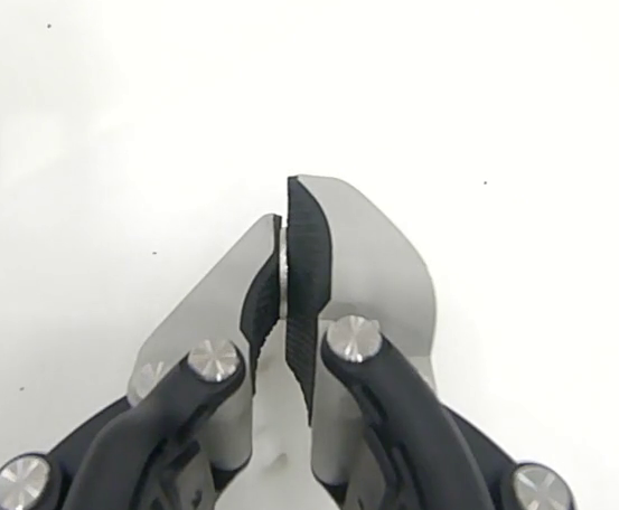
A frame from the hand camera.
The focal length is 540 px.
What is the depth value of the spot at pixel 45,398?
5.2 inches

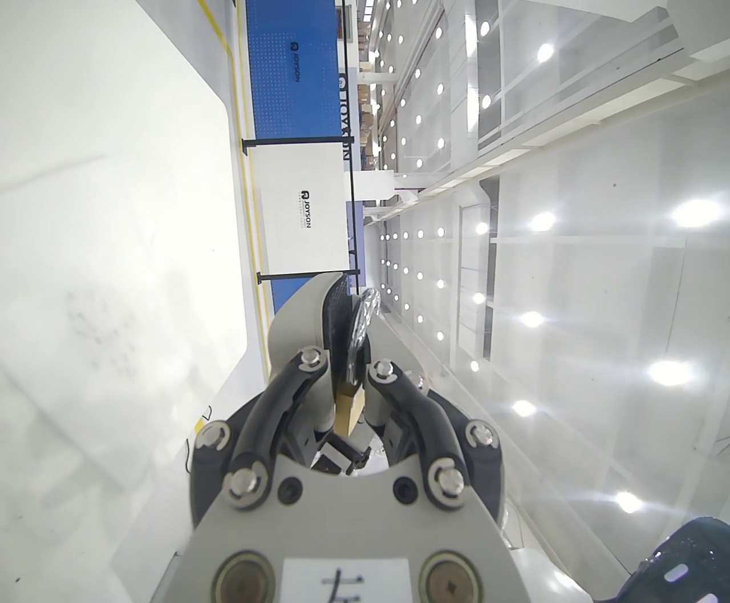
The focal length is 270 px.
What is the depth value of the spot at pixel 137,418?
12.1 inches

